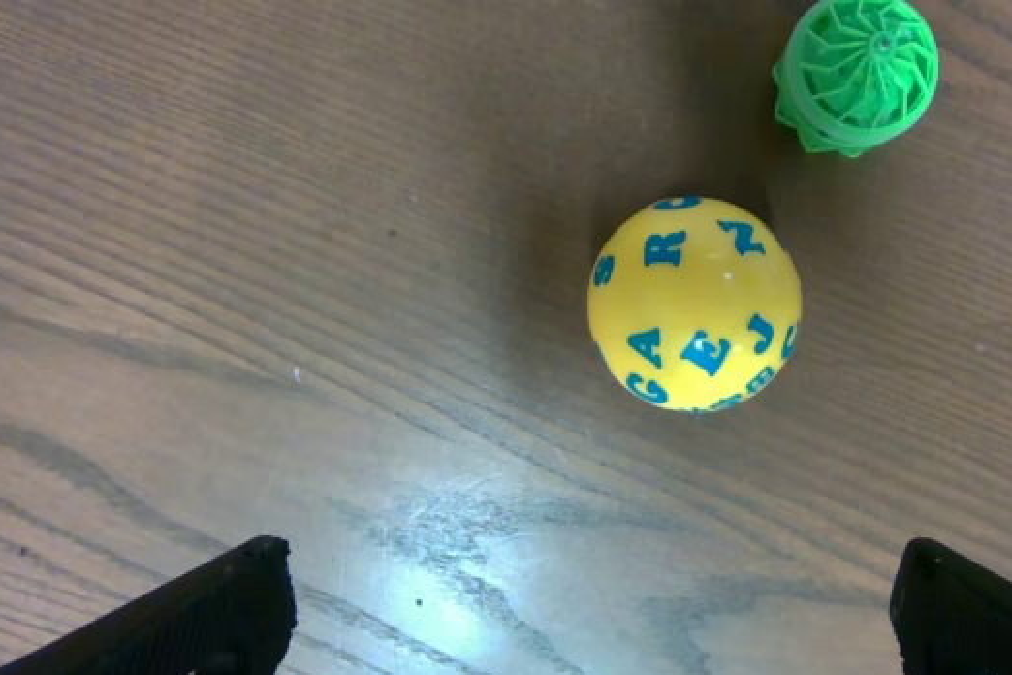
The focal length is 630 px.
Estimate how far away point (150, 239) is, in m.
0.23
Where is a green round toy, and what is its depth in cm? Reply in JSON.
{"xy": [857, 66], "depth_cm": 20.4}
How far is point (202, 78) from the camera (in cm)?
22.9
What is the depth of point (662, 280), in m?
0.17
